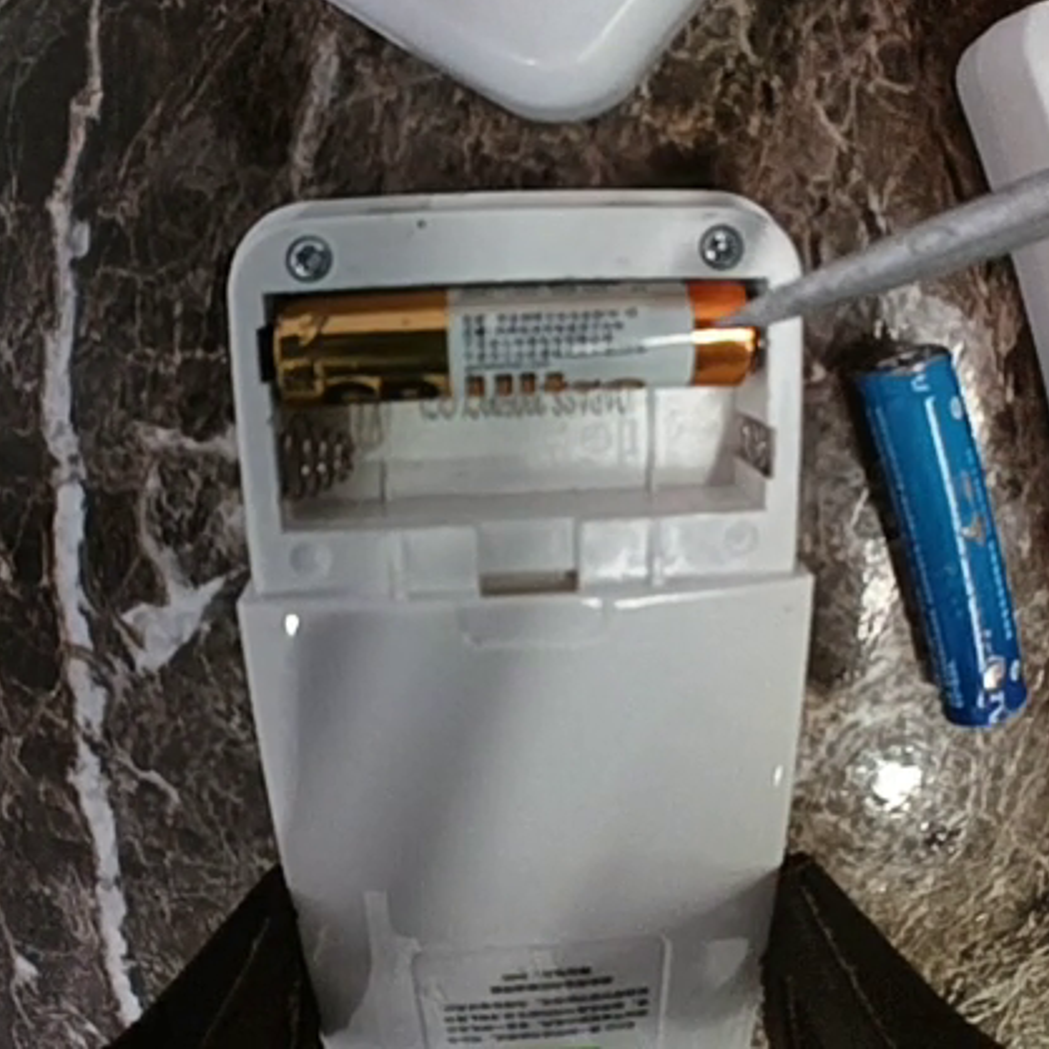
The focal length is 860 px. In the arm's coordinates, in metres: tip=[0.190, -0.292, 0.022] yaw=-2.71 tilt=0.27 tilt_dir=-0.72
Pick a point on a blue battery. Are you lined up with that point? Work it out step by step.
Blue battery: at (909, 390)
Where the gripper would land: (543, 906)
Error right in the image ≈ 0.037 m
Error up in the image ≈ 0.060 m
Image right, in the arm's axes = (cos(yaw), sin(yaw)) = (cos(-2.71), sin(-2.71)) = (-0.908, -0.418)
Image up, in the arm's axes = (-sin(yaw), cos(yaw)) = (0.418, -0.908)
Move = error right · image right + error up · image up = 0.037 · (-0.908, -0.418) + 0.060 · (0.418, -0.908) = (-0.009, -0.070) m
Goal = tip + move = (0.190, -0.292) + (-0.009, -0.070) = (0.181, -0.362) m
Distance to move = √((-0.009)² + (-0.070)²) = 0.071 m
Lined up (within 0.02 m)? 0.071 ≥ 0.02, so no
